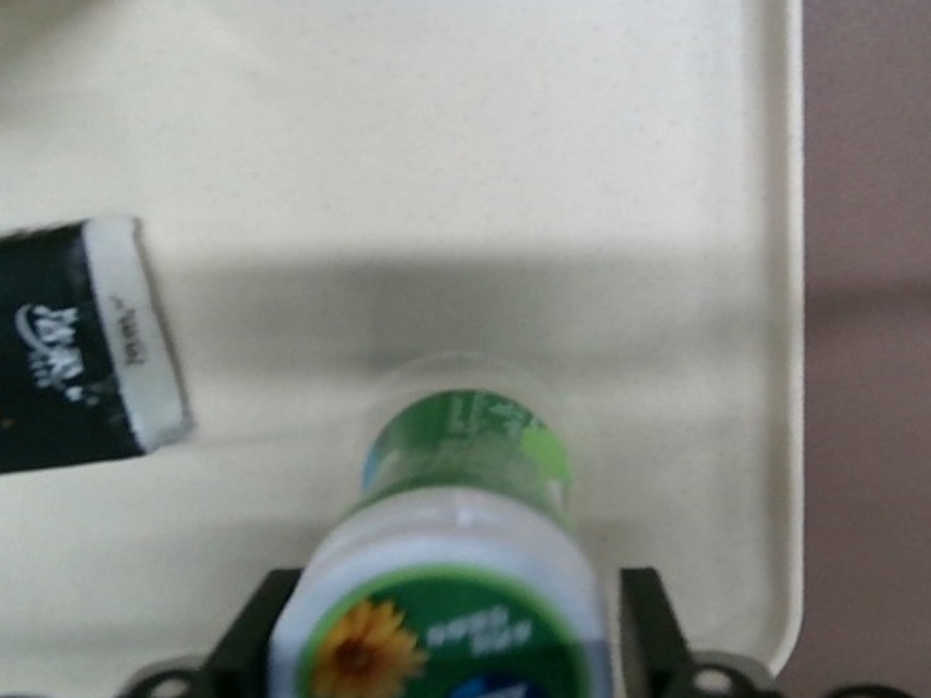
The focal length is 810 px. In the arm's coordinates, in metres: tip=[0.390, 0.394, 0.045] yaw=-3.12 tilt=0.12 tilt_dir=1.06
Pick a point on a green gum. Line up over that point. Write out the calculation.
Green gum: pixel (444, 675)
Spot straight below the gripper: (469, 596)
Offset right in the image ≈ 0.000 m
Offset up in the image ≈ 0.007 m (as if seen from straight overhead; perspective puts the point's pixel below the landing spot)
Image right, in the arm's axes = (cos(yaw), sin(yaw)) = (cos(-3.12), sin(-3.12)) = (-1.000, -0.022)
Image up, in the arm's axes = (-sin(yaw), cos(yaw)) = (0.022, -1.000)
Move = offset right × image right + offset up × image up = 0.000 × (-1.000, -0.022) + 0.007 × (0.022, -1.000) = (0.000, -0.007) m
New position = tip + move = (0.390, 0.394) + (0.000, -0.007) = (0.390, 0.387) m
Length of the move = √(0.000² + (-0.007)²) = 0.007 m
Lined up before moving (within 0.02 m)? 0.007 < 0.02, so yes
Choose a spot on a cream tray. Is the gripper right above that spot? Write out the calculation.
Cream tray: pixel (532, 129)
Spot straight below the gripper: (469, 596)
Offset right in the image ≈ 0.011 m
Offset up in the image ≈ 0.087 m
Image right, in the arm's axes = (cos(yaw), sin(yaw)) = (cos(-3.12), sin(-3.12)) = (-1.000, -0.022)
Image up, in the arm's axes = (-sin(yaw), cos(yaw)) = (0.022, -1.000)
Move = offset right × image right + offset up × image up = 0.011 × (-1.000, -0.022) + 0.087 × (0.022, -1.000) = (-0.009, -0.087) m
New position = tip + move = (0.390, 0.394) + (-0.009, -0.087) = (0.381, 0.307) m
Length of the move = √((-0.009)² + (-0.087)²) = 0.087 m
Lined up (within 0.02 m)? 0.087 ≥ 0.02, so no
